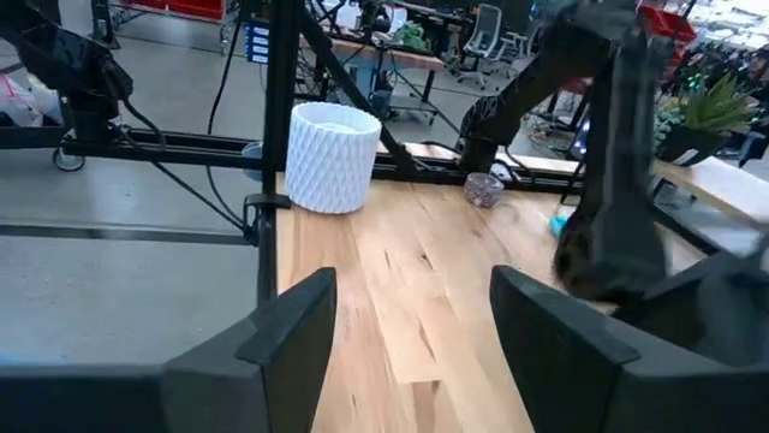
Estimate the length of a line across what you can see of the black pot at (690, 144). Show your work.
Actual span: about 5.0 cm
Opposite edges: (688, 164), (695, 130)
Span in pixels = sqrt((695 - 688)^2 + (164 - 130)^2) = 35 px
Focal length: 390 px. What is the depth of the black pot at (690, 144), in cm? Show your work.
Depth = focal length * actual span / span in pixels = 390 * 5.0 / 35 = 55.7 cm
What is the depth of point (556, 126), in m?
4.224
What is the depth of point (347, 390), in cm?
31.4
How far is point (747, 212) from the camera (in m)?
0.447
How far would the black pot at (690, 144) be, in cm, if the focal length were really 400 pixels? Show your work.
Depth = focal length * actual span / span in pixels = 400 * 5.0 / 35 = 57.1 cm
